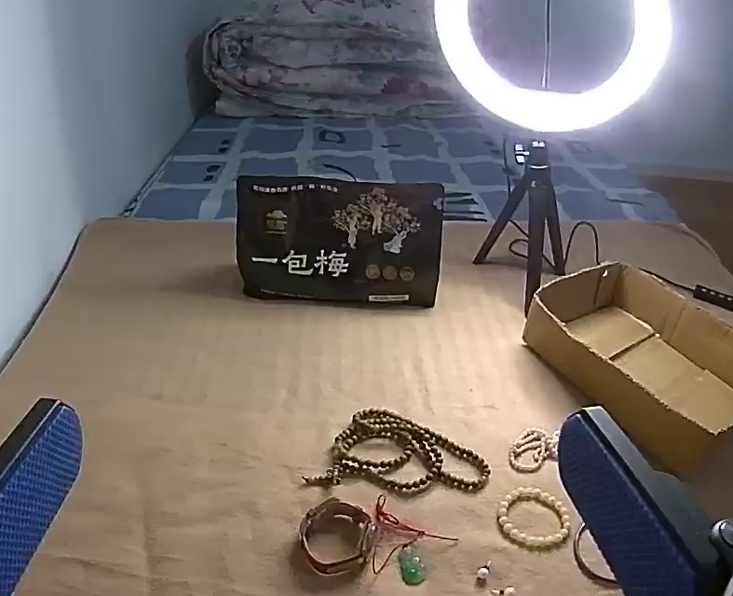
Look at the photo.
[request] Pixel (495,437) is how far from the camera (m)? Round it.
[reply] 0.51 m
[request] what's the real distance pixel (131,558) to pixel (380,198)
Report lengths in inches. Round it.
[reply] 17 in
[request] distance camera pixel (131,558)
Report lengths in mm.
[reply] 380 mm
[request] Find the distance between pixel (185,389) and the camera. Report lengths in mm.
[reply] 539 mm
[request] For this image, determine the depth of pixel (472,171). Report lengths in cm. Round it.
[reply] 109 cm
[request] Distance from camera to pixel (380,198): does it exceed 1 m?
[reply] no
